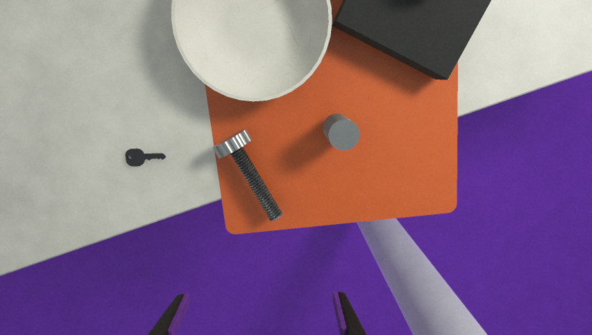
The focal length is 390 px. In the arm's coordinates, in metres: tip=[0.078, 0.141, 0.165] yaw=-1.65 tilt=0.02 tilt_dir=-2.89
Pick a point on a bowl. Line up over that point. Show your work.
Bowl: at (252, 43)
Spot straight below the gripper: (273, 163)
Offset right in the image ≈ -0.019 m
Offset up in the image ≈ 0.122 m
Image right, in the arm's axes = (cos(yaw), sin(yaw)) = (cos(-1.65), sin(-1.65)) = (-0.079, -0.997)
Image up, in the arm's axes = (-sin(yaw), cos(yaw)) = (0.997, -0.079)
Move = offset right × image right + offset up × image up = -0.019 × (-0.079, -0.997) + 0.122 × (0.997, -0.079) = (0.123, 0.009) m
Goal = tip + move = (0.078, 0.141) + (0.123, 0.009) = (0.201, 0.150) m
Length of the move = √(0.123² + 0.009²) = 0.123 m
Lined up before the move (within 0.02 m)? 0.123 ≥ 0.02, so no
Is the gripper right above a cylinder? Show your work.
Cylinder: at (341, 132)
Spot straight below the gripper: (273, 163)
Offset right in the image ≈ 0.063 m
Offset up in the image ≈ 0.041 m
Image right, in the arm's axes = (cos(yaw), sin(yaw)) = (cos(-1.65), sin(-1.65)) = (-0.079, -0.997)
Image up, in the arm's axes = (-sin(yaw), cos(yaw)) = (0.997, -0.079)
Move = offset right × image right + offset up × image up = 0.063 × (-0.079, -0.997) + 0.041 × (0.997, -0.079) = (0.036, -0.066) m
Goal = tip + move = (0.078, 0.141) + (0.036, -0.066) = (0.114, 0.075) m
Length of the move = √(0.036² + (-0.066)²) = 0.075 m
Lined up (within 0.02 m)? 0.075 ≥ 0.02, so no
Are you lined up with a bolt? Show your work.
Bolt: at (248, 170)
Spot straight below the gripper: (273, 163)
Offset right in the image ≈ -0.024 m
Offset up in the image ≈ -0.001 m
Image right, in the arm's axes = (cos(yaw), sin(yaw)) = (cos(-1.65), sin(-1.65)) = (-0.079, -0.997)
Image up, in the arm's axes = (-sin(yaw), cos(yaw)) = (0.997, -0.079)
Move = offset right × image right + offset up × image up = -0.024 × (-0.079, -0.997) + (-0.001) × (0.997, -0.079) = (0.001, 0.024) m
Goal = tip + move = (0.078, 0.141) + (0.001, 0.024) = (0.079, 0.165) m
Length of the move = √(0.001² + 0.024²) = 0.024 m
Lined up (within 0.02 m)? 0.024 ≥ 0.02, so no
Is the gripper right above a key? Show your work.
Key: at (140, 157)
Spot straight below the gripper: (273, 163)
Offset right in the image ≈ -0.137 m
Offset up in the image ≈ 0.008 m
Image right, in the arm's axes = (cos(yaw), sin(yaw)) = (cos(-1.65), sin(-1.65)) = (-0.079, -0.997)
Image up, in the arm's axes = (-sin(yaw), cos(yaw)) = (0.997, -0.079)
Move = offset right × image right + offset up × image up = -0.137 × (-0.079, -0.997) + 0.008 × (0.997, -0.079) = (0.019, 0.136) m
Goal = tip + move = (0.078, 0.141) + (0.019, 0.136) = (0.097, 0.277) m
Length of the move = √(0.019² + 0.136²) = 0.137 m
Lined up (within 0.02 m)? 0.137 ≥ 0.02, so no
